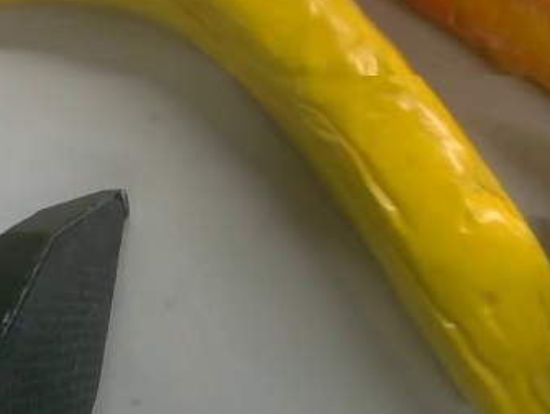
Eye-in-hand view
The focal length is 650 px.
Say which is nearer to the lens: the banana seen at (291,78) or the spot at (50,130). banana seen at (291,78)
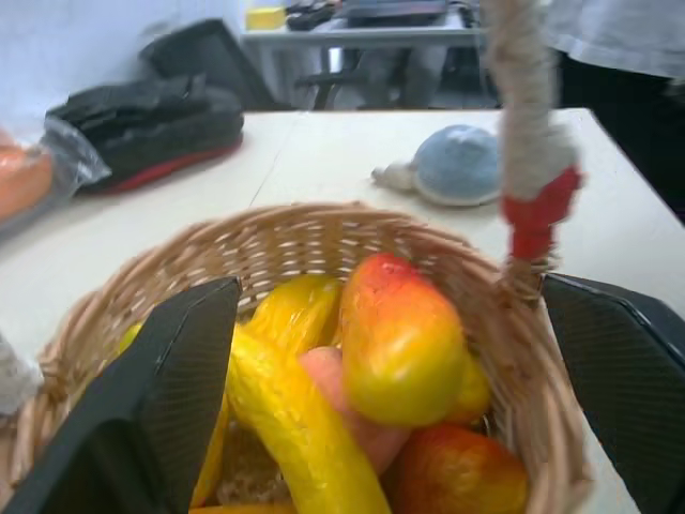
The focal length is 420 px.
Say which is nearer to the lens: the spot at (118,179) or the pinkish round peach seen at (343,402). pinkish round peach seen at (343,402)
